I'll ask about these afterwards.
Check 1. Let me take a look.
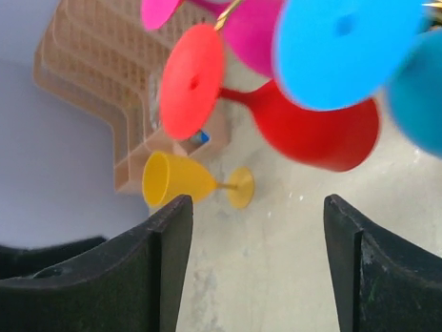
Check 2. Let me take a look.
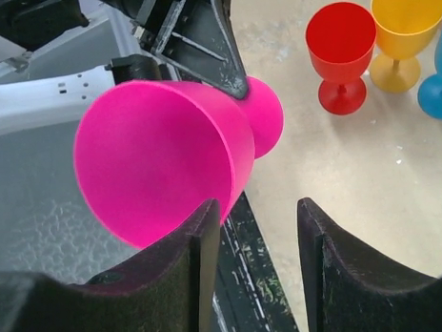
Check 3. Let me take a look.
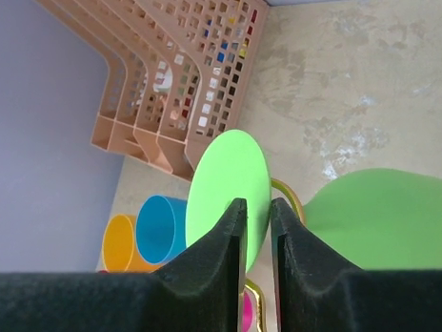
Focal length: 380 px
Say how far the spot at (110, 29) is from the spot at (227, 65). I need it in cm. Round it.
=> 20
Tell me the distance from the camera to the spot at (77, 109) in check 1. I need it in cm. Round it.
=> 98
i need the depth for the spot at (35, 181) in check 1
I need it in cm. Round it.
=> 86
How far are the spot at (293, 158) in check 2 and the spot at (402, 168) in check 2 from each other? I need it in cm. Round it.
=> 16
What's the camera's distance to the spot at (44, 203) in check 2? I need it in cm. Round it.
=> 70
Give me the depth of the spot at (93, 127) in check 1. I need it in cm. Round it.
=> 99
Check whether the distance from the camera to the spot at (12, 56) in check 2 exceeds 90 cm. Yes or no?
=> no
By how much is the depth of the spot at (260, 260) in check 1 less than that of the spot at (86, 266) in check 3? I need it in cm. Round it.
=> 33
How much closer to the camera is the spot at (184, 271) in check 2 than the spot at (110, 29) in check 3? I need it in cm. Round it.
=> 54
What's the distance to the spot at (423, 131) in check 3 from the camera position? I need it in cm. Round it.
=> 40
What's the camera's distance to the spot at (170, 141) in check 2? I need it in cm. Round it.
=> 22
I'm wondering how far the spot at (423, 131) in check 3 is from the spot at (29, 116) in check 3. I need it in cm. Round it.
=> 72
